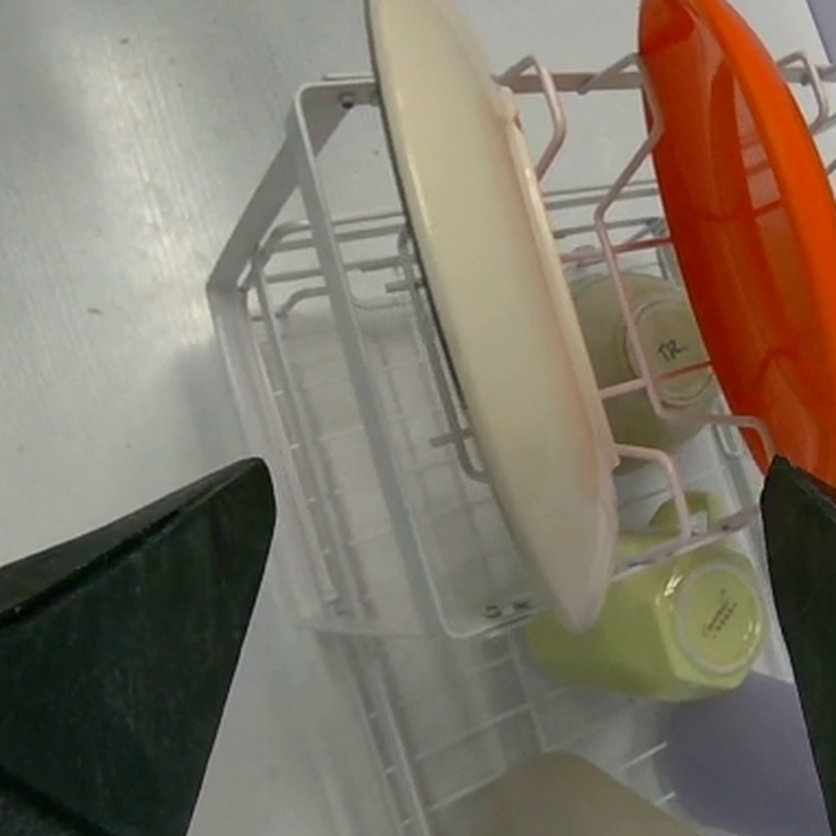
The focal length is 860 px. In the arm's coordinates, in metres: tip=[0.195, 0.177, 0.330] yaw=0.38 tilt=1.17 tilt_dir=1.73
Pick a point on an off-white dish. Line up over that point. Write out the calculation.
Off-white dish: at (471, 193)
Where the gripper would land: (513, 481)
Error right in the image ≈ -0.014 m
Error up in the image ≈ 0.045 m
Image right, in the arm's axes = (cos(yaw), sin(yaw)) = (cos(0.38), sin(0.38)) = (0.929, 0.371)
Image up, in the arm's axes = (-sin(yaw), cos(yaw)) = (-0.371, 0.929)
Move = error right * image right + error up * image up = -0.014 * (0.929, 0.371) + 0.045 * (-0.371, 0.929) = (-0.030, 0.037) m
New position = tip + move = (0.195, 0.177) + (-0.030, 0.037) = (0.165, 0.214) m
Distance to move = sqrt((-0.030)^2 + 0.037^2) = 0.048 m
Lined up before the move (within 0.02 m)? 0.048 >= 0.02, so no
